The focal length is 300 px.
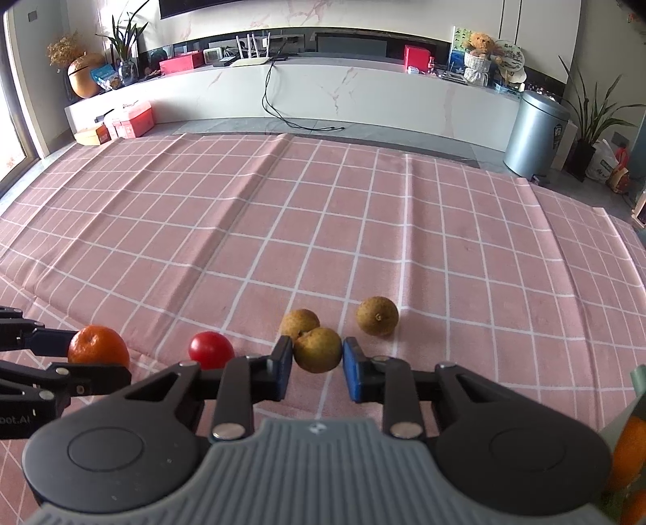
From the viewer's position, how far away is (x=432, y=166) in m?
0.352

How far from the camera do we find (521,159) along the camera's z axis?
44.12 inches

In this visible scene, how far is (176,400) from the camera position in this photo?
0.209 feet

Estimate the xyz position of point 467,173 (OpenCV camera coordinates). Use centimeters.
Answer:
(19.5, -13.0, 34.8)

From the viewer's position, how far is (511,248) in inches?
10.18

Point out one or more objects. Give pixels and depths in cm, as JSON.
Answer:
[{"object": "metal bin", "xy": [535, 133], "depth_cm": 98.5}, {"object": "brown longan", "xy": [318, 349], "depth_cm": 12.7}, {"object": "white counter", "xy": [323, 93], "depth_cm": 133.4}]

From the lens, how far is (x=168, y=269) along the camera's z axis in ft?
0.790

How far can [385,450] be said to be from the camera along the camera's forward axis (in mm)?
50

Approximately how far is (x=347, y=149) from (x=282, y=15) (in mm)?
1530

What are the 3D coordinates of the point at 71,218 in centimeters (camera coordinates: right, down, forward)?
(-33.1, -7.2, 30.2)

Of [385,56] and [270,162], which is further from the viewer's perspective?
[385,56]

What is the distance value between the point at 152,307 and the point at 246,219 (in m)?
0.121

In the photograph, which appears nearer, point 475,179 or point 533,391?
point 533,391

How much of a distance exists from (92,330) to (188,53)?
79.91 inches

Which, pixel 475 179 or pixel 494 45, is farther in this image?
pixel 494 45

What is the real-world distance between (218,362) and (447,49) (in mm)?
1808

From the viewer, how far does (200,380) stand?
8.1 centimetres

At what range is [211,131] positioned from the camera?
1.402m
